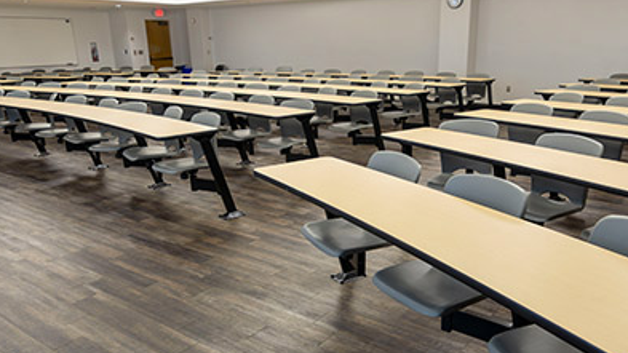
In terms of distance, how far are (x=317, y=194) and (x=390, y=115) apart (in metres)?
6.25

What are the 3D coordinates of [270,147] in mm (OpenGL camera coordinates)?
(-493, 348, -5278)

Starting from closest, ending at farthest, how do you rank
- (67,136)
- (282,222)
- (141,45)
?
(282,222), (67,136), (141,45)

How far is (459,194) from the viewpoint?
265 cm

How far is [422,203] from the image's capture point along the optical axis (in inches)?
96.5

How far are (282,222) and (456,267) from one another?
264cm

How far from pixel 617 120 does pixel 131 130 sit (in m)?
4.59

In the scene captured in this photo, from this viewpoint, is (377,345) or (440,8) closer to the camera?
(377,345)

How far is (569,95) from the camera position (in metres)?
6.11

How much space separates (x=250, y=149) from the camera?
650 centimetres

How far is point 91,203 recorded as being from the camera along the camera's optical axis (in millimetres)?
4853

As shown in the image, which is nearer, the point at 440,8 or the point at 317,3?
the point at 440,8

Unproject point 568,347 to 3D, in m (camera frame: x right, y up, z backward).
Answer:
(0.96, -0.64, -1.81)

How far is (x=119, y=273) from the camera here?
3.43 meters

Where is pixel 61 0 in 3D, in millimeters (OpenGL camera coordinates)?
(-6486, 4544, -11473)

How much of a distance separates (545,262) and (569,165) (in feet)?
5.26

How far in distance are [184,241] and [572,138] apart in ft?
10.5

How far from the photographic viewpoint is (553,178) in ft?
9.60

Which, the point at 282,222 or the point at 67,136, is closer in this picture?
the point at 282,222

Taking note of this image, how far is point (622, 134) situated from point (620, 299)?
2.84 meters

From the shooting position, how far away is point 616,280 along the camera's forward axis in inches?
66.5

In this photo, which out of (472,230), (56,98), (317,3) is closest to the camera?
(472,230)

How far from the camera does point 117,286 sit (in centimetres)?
326
